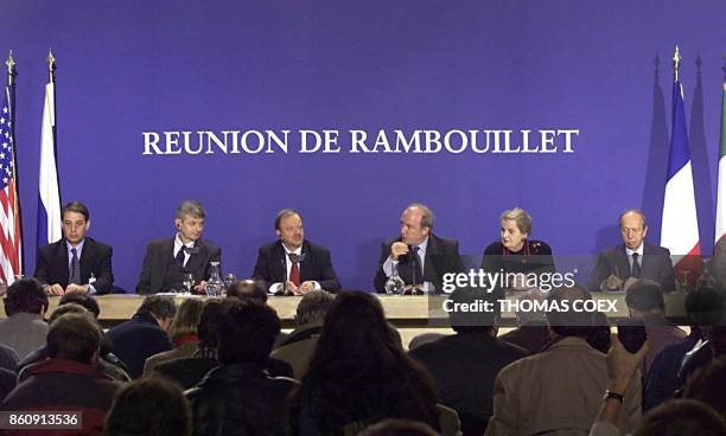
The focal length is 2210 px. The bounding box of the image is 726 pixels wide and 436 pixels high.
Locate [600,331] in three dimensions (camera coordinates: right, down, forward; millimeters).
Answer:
(842, 401, 7811)

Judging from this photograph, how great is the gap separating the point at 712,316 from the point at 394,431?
4134mm

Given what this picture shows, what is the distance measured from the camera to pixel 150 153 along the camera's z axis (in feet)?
58.6

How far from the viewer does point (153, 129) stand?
17877 millimetres

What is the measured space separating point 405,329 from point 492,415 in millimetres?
6086

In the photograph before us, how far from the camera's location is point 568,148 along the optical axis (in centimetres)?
1755

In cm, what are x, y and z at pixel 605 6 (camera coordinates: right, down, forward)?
(194, -169, 1763)

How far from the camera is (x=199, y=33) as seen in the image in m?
17.9

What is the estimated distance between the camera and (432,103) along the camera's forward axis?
17701 mm

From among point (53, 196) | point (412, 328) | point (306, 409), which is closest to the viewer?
point (306, 409)

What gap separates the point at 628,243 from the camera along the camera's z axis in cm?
1582

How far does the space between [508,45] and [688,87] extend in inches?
57.9

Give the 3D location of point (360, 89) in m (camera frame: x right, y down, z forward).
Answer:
(-0.02, -1.04, 17.81)

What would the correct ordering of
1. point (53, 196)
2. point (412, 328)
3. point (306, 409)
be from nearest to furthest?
point (306, 409) → point (412, 328) → point (53, 196)

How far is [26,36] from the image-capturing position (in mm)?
18066

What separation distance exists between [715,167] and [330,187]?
122 inches

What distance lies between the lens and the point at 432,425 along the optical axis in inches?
242

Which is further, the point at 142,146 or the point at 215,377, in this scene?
the point at 142,146

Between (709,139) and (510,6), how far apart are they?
191 centimetres

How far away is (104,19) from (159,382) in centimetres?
1306

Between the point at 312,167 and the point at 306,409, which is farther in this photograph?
the point at 312,167

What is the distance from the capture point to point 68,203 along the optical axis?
56.7ft

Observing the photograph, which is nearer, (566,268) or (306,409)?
(306,409)
